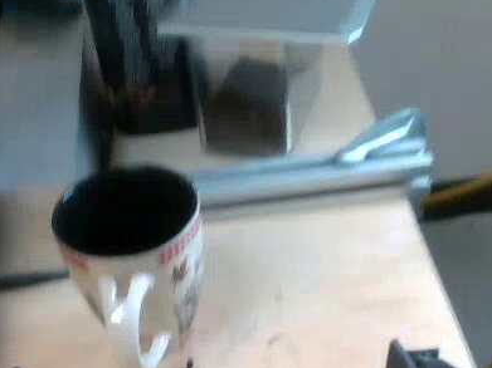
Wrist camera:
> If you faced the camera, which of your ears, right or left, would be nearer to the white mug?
right
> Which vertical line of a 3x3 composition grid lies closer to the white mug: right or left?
left
